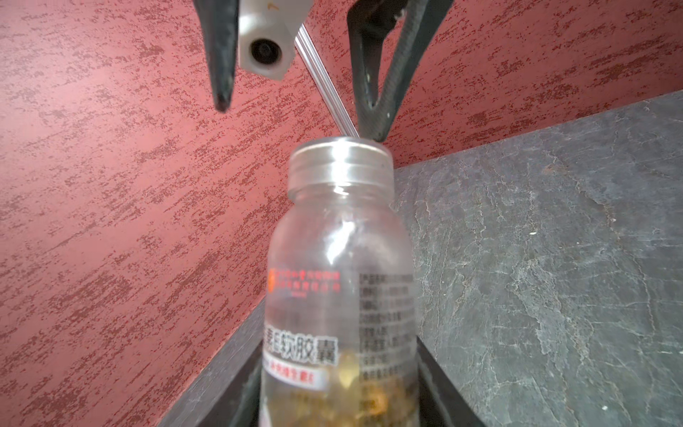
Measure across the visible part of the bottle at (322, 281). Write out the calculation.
Actual size: about 4.4 cm
Edges: (267, 281), (414, 281)
Size in the image = 414 - 267 = 147 px
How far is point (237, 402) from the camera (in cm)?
6.5
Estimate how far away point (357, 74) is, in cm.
12.1
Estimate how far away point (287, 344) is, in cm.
6.3
